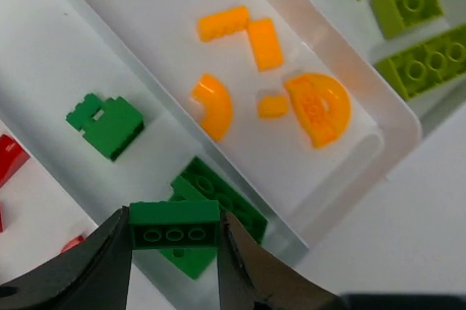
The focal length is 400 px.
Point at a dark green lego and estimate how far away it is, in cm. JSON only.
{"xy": [197, 183], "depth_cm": 23.7}
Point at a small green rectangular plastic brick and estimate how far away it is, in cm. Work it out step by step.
Pixel: (451, 55)
Edges: (421, 42), (440, 85)
Size in pixels = sqrt((440 - 421)^2 + (85 - 42)^2) = 47 px
True size ≈ 3.1 cm
Distance = focal length * true size / size in pixels = 400 * 3.1 / 47 = 26.4 cm
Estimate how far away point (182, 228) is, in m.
0.138
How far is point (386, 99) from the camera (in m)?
0.247
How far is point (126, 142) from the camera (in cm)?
24.2
